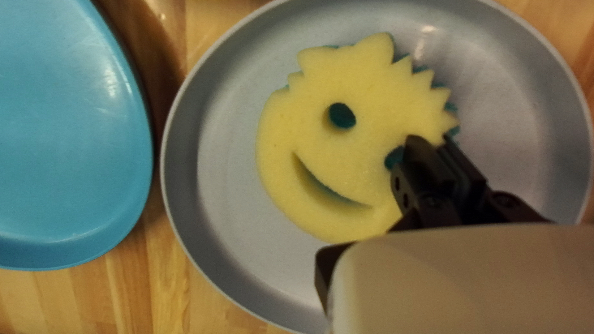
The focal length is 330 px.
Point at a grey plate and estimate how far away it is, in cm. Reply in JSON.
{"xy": [524, 139], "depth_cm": 19.5}
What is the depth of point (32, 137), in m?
0.22
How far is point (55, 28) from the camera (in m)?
0.18
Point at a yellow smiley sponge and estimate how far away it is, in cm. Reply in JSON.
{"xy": [355, 102], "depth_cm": 14.9}
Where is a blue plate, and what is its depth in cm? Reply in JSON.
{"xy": [77, 140], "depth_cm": 21.8}
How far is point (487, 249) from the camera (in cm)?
7.3
